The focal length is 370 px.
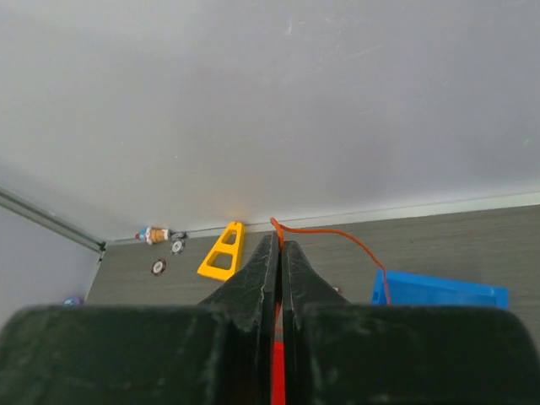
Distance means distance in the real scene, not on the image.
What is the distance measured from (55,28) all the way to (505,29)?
1.609ft

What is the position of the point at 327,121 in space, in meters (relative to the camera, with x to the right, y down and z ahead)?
(0.079, -0.110, 0.490)

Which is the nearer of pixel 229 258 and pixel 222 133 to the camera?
pixel 222 133

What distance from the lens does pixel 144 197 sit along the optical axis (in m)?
0.756

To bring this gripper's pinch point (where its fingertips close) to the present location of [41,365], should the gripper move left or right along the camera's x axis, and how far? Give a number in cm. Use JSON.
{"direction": "left", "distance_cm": 2.4}

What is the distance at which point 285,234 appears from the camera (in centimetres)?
72.6

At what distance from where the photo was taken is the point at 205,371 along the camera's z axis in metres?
0.034

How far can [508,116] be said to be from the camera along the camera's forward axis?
1.411 feet

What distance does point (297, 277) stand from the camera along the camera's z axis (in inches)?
3.86

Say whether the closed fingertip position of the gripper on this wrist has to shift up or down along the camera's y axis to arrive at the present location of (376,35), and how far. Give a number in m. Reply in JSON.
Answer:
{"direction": "up", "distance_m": 0.191}

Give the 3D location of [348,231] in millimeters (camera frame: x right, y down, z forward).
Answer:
(144, 53, 658)

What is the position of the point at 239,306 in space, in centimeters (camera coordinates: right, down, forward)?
(-0.7, 2.2, 7.8)

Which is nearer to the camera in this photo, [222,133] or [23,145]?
[222,133]

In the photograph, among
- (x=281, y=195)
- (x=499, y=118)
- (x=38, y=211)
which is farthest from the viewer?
(x=38, y=211)

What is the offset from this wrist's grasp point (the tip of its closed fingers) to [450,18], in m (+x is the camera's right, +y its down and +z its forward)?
(0.172, -0.196, 0.194)

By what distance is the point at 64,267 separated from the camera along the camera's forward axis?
3.096 ft

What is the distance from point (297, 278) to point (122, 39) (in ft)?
1.421

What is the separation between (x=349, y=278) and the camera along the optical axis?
2.005 ft

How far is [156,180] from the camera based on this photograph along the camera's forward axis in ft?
2.282

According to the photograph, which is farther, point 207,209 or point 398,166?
point 207,209

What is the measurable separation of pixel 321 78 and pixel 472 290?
0.307m

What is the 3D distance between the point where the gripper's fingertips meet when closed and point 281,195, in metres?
0.520

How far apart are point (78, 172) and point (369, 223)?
1.826 feet

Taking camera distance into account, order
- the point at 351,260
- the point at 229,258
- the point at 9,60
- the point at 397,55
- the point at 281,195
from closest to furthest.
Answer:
1. the point at 397,55
2. the point at 9,60
3. the point at 351,260
4. the point at 281,195
5. the point at 229,258

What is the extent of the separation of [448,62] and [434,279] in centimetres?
25.4

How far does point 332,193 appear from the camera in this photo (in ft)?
2.092

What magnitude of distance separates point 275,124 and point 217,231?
373mm
